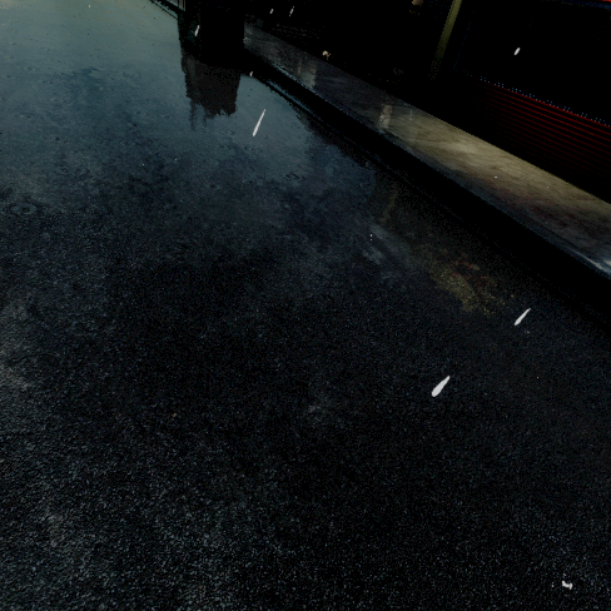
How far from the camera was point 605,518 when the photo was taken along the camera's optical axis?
2139mm

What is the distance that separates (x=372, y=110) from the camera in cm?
870

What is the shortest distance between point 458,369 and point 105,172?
410 centimetres

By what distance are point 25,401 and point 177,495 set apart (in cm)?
98

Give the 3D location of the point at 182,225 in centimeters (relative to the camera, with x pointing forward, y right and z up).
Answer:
(387, -116, 74)

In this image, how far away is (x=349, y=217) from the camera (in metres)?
4.79

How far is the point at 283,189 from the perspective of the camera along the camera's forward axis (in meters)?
5.07

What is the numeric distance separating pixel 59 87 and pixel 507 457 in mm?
7892

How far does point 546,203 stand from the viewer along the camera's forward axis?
19.2 ft

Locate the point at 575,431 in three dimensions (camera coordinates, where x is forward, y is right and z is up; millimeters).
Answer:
(2650, 1850, -865)

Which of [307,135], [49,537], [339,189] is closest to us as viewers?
[49,537]

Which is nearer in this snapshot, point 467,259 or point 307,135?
point 467,259

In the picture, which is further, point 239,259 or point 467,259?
point 467,259

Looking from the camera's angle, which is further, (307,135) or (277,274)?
(307,135)

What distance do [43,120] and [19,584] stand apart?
5.59 m

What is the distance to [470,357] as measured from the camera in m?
3.09

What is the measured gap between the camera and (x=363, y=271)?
151 inches

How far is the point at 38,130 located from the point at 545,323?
6033 mm

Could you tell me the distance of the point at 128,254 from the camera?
333 cm

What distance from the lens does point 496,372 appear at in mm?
3000

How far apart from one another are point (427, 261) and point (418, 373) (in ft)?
5.90

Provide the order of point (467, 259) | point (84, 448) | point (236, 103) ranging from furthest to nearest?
point (236, 103) → point (467, 259) → point (84, 448)

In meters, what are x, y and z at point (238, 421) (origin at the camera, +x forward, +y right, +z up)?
(2.22, -0.38, -0.66)
